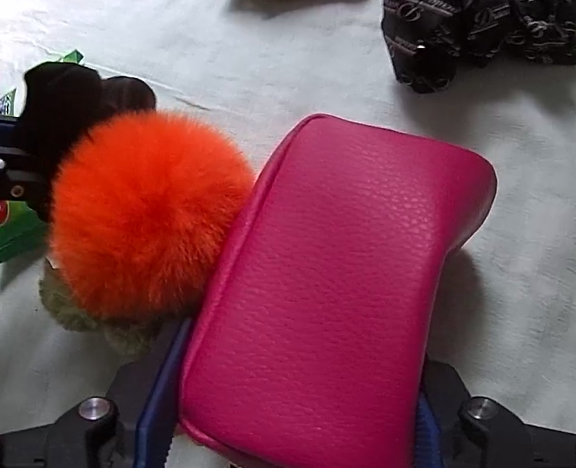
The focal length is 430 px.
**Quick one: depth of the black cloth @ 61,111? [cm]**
Estimated at 11.6 centimetres.

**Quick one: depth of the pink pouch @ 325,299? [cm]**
Estimated at 9.5 centimetres.

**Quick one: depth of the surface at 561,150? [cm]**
Estimated at 13.6 centimetres.

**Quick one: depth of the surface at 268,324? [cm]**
Estimated at 9.5 centimetres.

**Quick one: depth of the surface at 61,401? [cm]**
Estimated at 14.0 centimetres.

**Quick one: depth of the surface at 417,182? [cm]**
Estimated at 10.3 centimetres.

